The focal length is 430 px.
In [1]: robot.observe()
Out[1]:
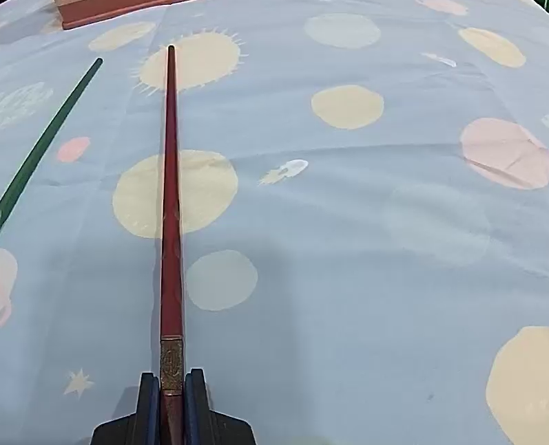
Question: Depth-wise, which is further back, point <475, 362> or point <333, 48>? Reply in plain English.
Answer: point <333, 48>

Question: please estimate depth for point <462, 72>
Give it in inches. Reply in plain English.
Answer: Looks like 8.6 in.

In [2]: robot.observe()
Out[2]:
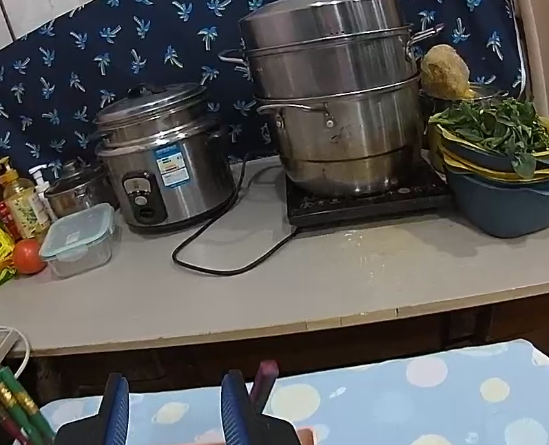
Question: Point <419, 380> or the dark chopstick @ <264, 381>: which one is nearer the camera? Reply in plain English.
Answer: The dark chopstick @ <264, 381> sits closer.

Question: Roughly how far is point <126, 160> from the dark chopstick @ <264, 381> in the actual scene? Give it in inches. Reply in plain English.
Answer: About 26.0 in.

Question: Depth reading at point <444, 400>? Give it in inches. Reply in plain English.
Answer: About 15.7 in.

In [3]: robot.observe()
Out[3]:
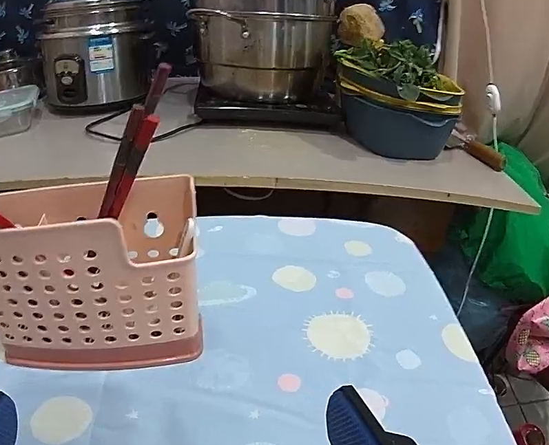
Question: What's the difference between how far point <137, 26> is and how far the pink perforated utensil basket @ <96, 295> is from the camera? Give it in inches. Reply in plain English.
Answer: That's about 20.2 in.

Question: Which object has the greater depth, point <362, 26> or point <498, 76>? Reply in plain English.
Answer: My answer is point <498, 76>.

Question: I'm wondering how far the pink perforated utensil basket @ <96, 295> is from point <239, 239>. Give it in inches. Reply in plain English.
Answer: It comes to 9.7 in.

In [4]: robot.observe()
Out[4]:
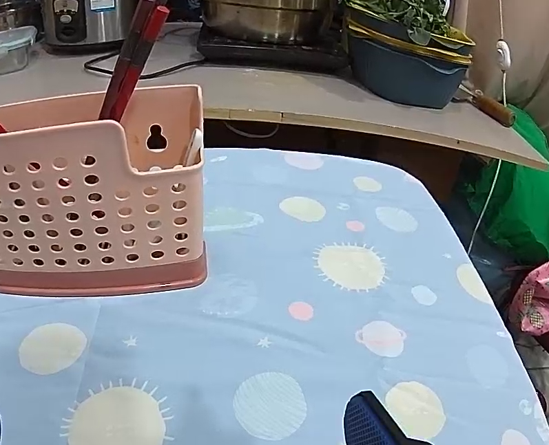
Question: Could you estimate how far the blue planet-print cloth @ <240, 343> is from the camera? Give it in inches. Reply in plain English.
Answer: 11.5 in or so.

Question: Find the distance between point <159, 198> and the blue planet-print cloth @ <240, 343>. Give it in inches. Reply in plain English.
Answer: My estimate is 4.6 in.

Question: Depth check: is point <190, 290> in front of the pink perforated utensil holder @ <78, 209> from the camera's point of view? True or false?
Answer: False

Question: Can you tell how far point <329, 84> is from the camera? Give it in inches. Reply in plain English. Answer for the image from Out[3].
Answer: It's 33.7 in away.

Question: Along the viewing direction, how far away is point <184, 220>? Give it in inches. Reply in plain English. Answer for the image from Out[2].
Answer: 31.5 in from the camera.

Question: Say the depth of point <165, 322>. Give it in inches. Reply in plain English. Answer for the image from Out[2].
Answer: Estimated at 22.0 in.

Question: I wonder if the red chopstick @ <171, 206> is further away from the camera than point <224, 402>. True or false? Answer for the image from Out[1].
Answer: True

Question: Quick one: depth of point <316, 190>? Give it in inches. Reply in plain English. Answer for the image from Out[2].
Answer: That's 28.4 in.

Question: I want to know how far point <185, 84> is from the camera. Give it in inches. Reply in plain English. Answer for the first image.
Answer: 8.9 in from the camera.

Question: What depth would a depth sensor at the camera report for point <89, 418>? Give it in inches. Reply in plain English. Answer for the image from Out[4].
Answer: I'd estimate 9.0 in.

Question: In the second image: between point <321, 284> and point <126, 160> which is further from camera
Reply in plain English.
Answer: Point <126, 160> is deeper.

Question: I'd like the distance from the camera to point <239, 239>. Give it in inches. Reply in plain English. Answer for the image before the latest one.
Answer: Maybe 20.4 in.

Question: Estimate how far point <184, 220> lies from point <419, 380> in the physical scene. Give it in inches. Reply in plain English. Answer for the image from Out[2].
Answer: Close to 20.8 in.

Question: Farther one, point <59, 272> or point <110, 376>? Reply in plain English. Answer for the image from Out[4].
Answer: Point <59, 272>.

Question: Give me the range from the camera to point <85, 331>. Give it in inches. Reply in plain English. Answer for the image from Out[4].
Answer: Roughly 11.1 in from the viewpoint.

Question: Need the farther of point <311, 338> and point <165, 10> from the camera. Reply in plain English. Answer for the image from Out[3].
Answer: Point <165, 10>, by depth.

